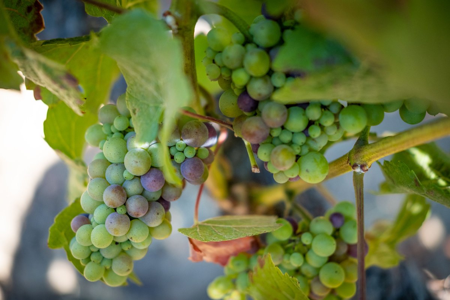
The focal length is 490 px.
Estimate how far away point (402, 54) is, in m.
0.157
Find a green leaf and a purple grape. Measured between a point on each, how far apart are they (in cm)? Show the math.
Green leaf: at (230, 227), depth ≈ 24.4 cm
Purple grape: at (195, 133), depth ≈ 22.2 cm
Offset in the image plane ≈ 4.9 cm
Depth offset = 24.4 − 22.2 = 2.2 cm
Straight-line distance = √(offset in the image plane² + depth offset²) = √(4.9² + 2.2²) = 5.4 cm
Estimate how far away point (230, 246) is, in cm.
30.3
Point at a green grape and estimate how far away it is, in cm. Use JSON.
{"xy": [313, 167], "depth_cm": 21.0}
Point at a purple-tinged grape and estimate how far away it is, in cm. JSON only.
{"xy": [254, 130], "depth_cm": 20.4}
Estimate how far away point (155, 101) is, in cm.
19.9
